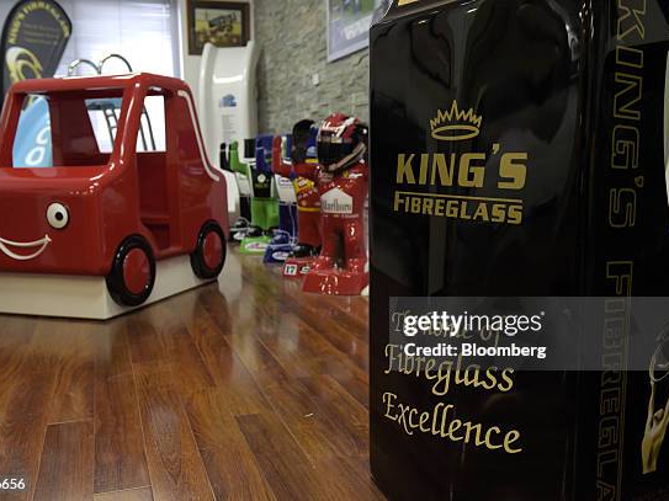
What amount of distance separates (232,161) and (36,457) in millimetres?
2881

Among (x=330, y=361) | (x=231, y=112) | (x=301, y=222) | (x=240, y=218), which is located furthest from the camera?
(x=231, y=112)

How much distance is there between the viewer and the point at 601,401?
722 millimetres

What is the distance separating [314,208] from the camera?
2.95 metres

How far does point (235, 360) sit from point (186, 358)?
15 cm

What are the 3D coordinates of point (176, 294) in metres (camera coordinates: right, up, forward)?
(-0.66, -0.18, 2.54)

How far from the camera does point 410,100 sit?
833mm

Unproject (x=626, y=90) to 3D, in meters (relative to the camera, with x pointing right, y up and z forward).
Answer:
(0.31, 0.17, 0.67)

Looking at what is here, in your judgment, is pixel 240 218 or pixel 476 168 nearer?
pixel 476 168

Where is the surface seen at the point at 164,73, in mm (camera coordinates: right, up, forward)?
(-1509, 1574, 5403)

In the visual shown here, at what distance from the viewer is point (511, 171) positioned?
718 millimetres

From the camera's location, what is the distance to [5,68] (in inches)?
191

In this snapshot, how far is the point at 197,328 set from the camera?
2047mm

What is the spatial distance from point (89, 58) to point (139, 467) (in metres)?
4.86

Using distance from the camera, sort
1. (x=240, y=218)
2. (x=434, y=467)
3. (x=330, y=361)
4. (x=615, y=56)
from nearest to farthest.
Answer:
(x=615, y=56)
(x=434, y=467)
(x=330, y=361)
(x=240, y=218)

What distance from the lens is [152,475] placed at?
3.60 ft

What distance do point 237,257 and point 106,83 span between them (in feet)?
4.61

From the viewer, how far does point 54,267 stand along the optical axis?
2.10m

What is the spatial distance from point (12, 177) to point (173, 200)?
1.95ft

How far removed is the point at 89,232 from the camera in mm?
2032

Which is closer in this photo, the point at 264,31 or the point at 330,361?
the point at 330,361

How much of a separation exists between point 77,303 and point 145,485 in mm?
1273

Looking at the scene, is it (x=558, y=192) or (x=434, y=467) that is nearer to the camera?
(x=558, y=192)
